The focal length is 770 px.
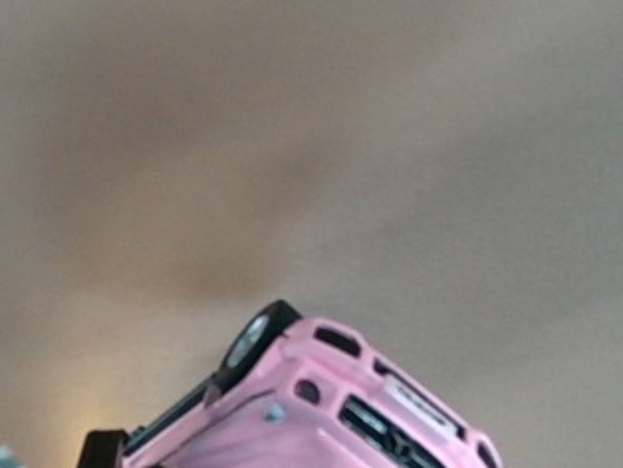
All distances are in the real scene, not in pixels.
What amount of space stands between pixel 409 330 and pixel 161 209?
0.083 metres

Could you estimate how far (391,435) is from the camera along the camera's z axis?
0.471ft

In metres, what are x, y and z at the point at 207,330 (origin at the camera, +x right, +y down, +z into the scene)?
(-0.032, 0.029, 0.233)

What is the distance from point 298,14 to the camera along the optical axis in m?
0.164

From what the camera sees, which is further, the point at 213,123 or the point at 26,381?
the point at 26,381

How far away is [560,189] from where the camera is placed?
200mm

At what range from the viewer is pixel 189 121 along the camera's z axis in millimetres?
182

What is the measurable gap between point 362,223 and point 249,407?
0.251 feet

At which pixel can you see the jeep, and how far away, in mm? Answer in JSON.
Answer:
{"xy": [332, 445], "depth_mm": 137}

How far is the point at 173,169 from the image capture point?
0.192 metres

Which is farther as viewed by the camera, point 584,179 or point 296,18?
point 584,179

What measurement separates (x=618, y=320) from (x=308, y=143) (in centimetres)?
10.8

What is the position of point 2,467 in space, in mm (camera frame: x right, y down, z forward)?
(-119, 90, 284)

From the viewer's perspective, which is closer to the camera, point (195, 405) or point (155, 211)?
point (195, 405)

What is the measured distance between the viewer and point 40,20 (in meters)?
0.162

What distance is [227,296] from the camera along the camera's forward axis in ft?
0.733

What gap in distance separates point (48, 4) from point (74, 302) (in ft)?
0.318

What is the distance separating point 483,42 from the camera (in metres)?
0.171
